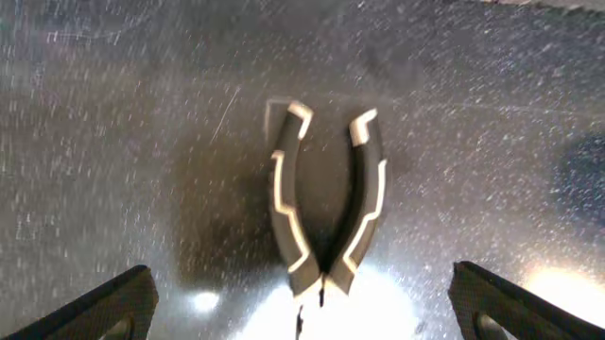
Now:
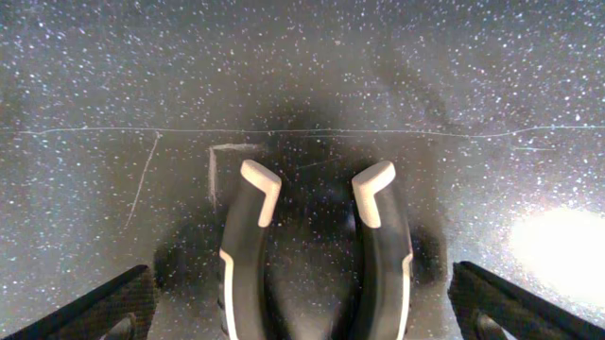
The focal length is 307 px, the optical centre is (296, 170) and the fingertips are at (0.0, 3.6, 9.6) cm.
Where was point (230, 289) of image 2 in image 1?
[279, 172]
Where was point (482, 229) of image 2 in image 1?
[427, 162]
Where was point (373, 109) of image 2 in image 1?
[363, 86]
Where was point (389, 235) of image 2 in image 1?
[372, 148]
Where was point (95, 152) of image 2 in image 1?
[198, 96]
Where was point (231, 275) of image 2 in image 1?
[281, 164]
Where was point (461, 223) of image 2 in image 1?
[415, 157]
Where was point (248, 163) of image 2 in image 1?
[294, 103]
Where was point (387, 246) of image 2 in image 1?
[371, 153]
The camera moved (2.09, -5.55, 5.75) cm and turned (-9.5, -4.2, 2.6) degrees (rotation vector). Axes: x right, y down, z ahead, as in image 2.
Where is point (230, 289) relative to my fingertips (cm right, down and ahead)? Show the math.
Same point in image 1: (279, 172)
Lens distortion: small
With the camera's turn undone = (279, 172) rotated by (9.5, 4.2, -2.6) degrees = (300, 121)
Shift in y = 121 − 289 = -168 px
Pixels from centre = 121 − 170 = -49 px
Depth = (focal length × move down − pixels from centre × move ahead) ÷ shift = (307 × (-5.55) − (-49) × 5.75) ÷ (-168) = (-1703.85 − (-281.75)) ÷ (-168) = -1422.1 ÷ (-168) = 8.5 cm
Right of the camera = (x − centre x) × depth ÷ focal length = (230 − 296) × 8.5 ÷ 307 = -1.8 cm
Down from the camera = (y − centre y) × depth ÷ focal length = (289 − 170) × 8.5 ÷ 307 = 3.3 cm
Offset = (right, down, depth) − fingertips = (-1.8, 3.3, 8.5) − (0.0, 3.6, 9.6) = (-1.8, -0.3, -1.1) cm
Would the fingertips close on that exact spot? yes
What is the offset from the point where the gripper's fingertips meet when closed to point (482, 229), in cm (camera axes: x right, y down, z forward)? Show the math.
Same point in image 1: (427, 162)
Lens distortion: small
With the camera's turn undone = (427, 162) rotated by (9.5, 4.2, -2.6) degrees = (456, 102)
Shift in y = 102 − 229 = -127 px
Pixels from centre = 102 − 170 = -68 px
Depth = (focal length × move down − pixels from centre × move ahead) ÷ shift = (307 × (-5.55) − (-68) × 5.75) ÷ (-127) = (-1703.85 − (-391)) ÷ (-127) = -1312.85 ÷ (-127) = 10.3 cm
Right of the camera = (x − centre x) × depth ÷ focal length = (482 − 296) × 10.3 ÷ 307 = 6.2 cm
Down from the camera = (y − centre y) × depth ÷ focal length = (229 − 170) × 10.3 ÷ 307 = 2.0 cm
Offset = (right, down, depth) − fingertips = (6.2, 2.0, 10.3) − (0.0, 3.6, 9.6) = (6.2, -1.6, 0.7) cm
Would the fingertips close on that exact spot? no
